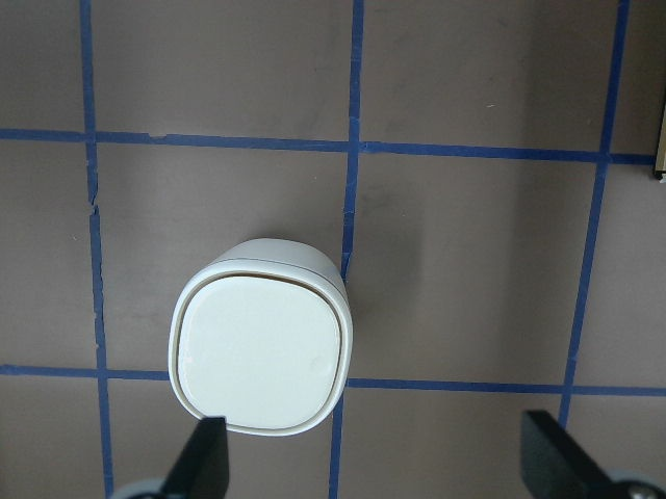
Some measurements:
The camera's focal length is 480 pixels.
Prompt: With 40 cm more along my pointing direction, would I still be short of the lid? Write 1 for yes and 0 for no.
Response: 0

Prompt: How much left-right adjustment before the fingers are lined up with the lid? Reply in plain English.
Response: I need to move sideways to line up with the lid, and the move is 6.8 cm to the left.

